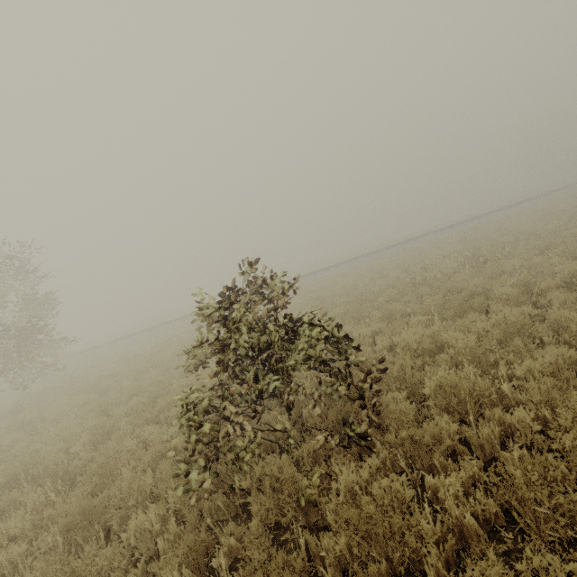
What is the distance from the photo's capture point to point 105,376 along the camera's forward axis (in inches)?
532

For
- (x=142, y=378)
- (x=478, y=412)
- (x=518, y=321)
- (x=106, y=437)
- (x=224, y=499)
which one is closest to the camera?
(x=224, y=499)

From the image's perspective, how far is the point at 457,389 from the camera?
4117mm

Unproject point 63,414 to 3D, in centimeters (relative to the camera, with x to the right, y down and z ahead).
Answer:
(-785, 439, 1006)

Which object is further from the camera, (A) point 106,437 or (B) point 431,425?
(A) point 106,437

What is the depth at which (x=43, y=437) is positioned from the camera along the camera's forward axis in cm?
877

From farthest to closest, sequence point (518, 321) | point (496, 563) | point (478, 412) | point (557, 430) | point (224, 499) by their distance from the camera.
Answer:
point (518, 321)
point (478, 412)
point (224, 499)
point (557, 430)
point (496, 563)

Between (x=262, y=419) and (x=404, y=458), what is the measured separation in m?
2.51

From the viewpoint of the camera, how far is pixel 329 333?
3758 mm

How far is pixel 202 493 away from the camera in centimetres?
400

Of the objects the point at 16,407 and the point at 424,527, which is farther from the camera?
the point at 16,407

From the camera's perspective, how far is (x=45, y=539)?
13.9 ft

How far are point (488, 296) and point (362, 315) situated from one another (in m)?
3.59

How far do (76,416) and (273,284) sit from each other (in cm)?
1009

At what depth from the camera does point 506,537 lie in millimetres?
2664

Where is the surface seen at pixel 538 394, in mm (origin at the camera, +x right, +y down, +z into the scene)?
(3262, 1381, 3762)

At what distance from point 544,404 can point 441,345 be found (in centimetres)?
262

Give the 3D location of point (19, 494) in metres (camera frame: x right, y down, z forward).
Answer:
(-5.03, 3.85, 5.39)

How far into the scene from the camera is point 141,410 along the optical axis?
707cm

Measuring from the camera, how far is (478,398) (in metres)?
4.26
